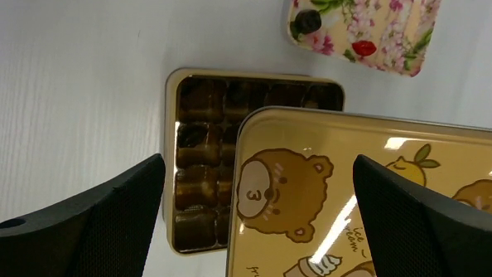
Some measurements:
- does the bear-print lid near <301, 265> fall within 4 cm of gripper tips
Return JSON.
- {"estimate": false}
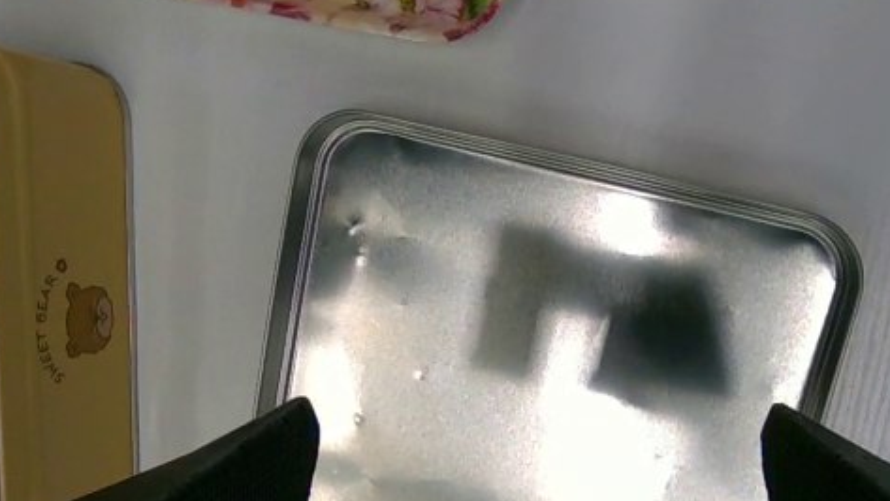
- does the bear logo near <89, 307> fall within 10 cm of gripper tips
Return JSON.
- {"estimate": false}
